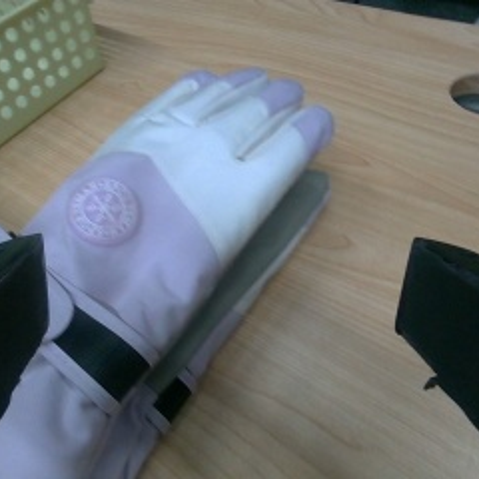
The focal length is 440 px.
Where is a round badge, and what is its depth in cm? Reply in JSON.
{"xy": [100, 210], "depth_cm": 17.5}
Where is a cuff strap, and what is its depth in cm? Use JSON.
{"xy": [100, 354], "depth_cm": 14.4}
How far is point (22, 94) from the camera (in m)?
0.329
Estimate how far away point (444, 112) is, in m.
0.291
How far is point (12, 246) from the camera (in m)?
0.085
